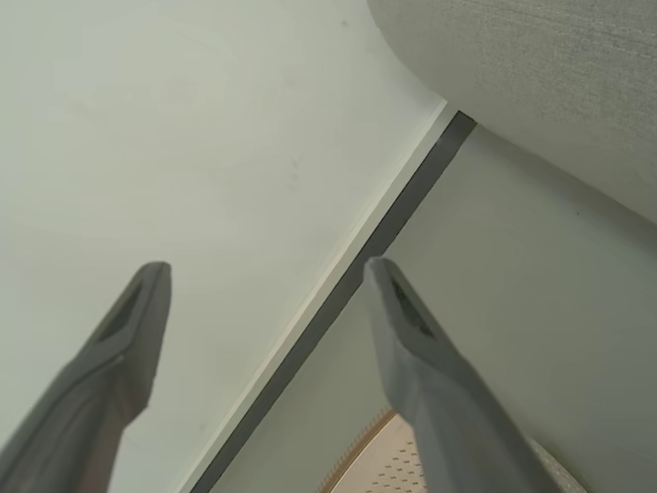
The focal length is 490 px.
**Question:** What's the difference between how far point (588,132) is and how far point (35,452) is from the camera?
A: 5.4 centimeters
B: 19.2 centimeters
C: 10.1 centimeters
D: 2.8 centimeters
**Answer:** B

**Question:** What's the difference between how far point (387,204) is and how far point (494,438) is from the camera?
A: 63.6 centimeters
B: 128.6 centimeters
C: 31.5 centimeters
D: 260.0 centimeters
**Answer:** A

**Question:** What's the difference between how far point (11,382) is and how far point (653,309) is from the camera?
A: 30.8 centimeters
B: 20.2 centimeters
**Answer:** B

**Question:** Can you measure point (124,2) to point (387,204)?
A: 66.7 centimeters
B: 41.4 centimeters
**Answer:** B

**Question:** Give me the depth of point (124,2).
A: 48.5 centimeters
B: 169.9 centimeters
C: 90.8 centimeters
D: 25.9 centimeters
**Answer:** A

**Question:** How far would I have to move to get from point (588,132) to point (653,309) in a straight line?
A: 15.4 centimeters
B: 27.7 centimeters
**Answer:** B

